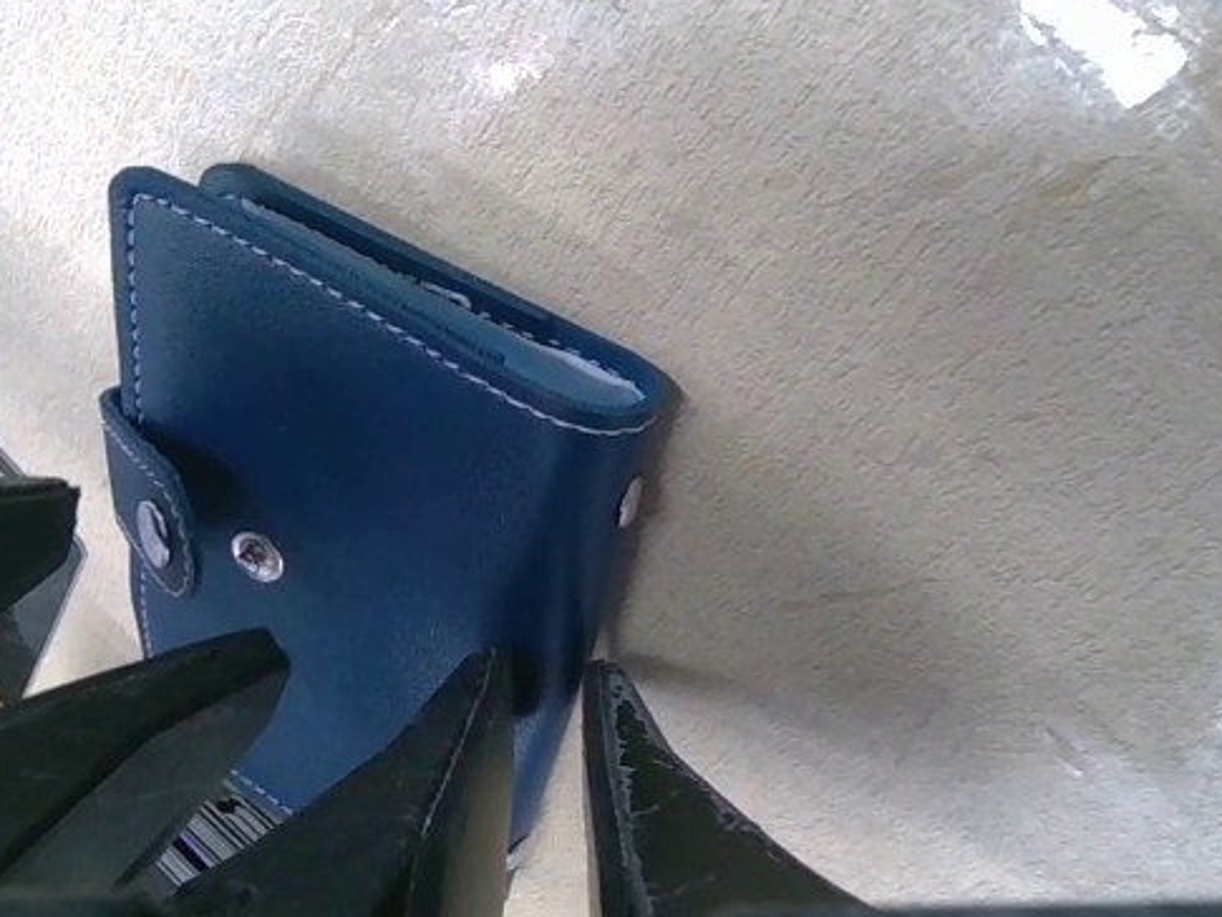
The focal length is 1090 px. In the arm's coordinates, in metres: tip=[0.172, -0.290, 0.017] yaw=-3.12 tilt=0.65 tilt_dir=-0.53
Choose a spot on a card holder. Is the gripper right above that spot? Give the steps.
Card holder: at (379, 429)
Spot straight below the gripper: (589, 642)
Gap right in the picture ≈ -0.019 m
Gap up in the picture ≈ 0.036 m
Picture right, in the arm's axes = (cos(yaw), sin(yaw)) = (cos(-3.12), sin(-3.12)) = (-1.000, -0.022)
Picture up, in the arm's axes = (-sin(yaw), cos(yaw)) = (0.022, -1.000)
Move = gap right × picture right + gap up × picture up = -0.019 × (-1.000, -0.022) + 0.036 × (0.022, -1.000) = (0.020, -0.036) m
Target = tip + move = (0.172, -0.290) + (0.020, -0.036) = (0.192, -0.326) m
Distance to move = √(0.020² + (-0.036)²) = 0.041 m
Lined up (within 0.02 m)? 0.041 ≥ 0.02, so no
